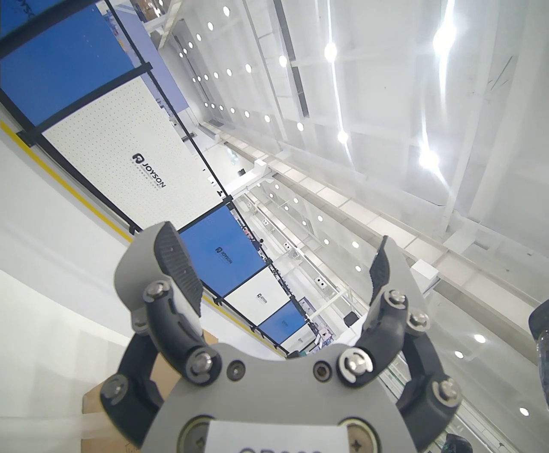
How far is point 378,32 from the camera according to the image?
6.091 metres

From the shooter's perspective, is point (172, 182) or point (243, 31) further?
point (243, 31)

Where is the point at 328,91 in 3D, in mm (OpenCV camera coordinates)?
(2166, -6087, 9078)

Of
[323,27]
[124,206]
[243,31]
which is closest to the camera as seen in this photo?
[124,206]

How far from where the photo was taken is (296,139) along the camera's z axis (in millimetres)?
12373

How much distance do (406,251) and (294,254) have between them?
20.408 feet

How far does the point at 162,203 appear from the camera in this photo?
7.388 ft

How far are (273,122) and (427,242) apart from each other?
10.830m

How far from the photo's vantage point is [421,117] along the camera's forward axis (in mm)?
6702

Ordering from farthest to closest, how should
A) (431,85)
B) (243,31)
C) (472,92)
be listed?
(243,31) → (431,85) → (472,92)

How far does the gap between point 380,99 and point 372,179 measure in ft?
10.783

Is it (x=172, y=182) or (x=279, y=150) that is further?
(x=279, y=150)

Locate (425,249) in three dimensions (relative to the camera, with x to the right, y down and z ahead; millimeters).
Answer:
(5360, 874, 7413)

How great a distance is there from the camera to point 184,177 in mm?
2232

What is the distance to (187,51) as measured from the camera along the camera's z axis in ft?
48.391

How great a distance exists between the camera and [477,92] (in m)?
4.802

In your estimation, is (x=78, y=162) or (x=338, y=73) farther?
(x=338, y=73)

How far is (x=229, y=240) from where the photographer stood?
2957 mm

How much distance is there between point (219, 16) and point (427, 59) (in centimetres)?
1170.0

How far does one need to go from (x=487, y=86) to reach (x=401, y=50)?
108.36 inches

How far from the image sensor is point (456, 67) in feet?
16.513

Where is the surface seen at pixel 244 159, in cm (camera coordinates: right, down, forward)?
(-271.9, -508.8, 1558.8)

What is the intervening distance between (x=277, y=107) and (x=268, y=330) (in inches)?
462.28
